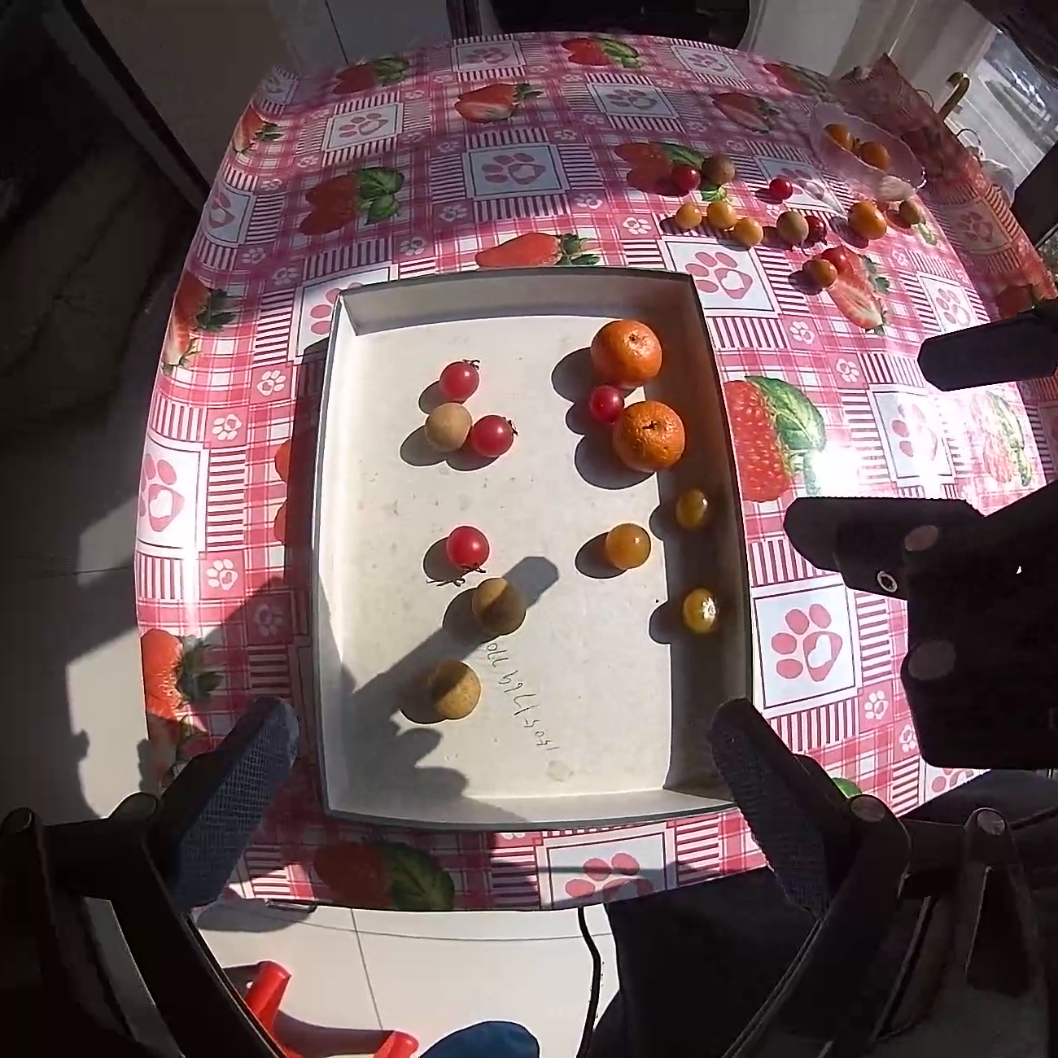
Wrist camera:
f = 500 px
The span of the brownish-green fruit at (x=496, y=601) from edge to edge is 1.0 inches.
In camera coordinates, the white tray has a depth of 9.8 inches.
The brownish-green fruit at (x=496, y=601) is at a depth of 9.4 inches.
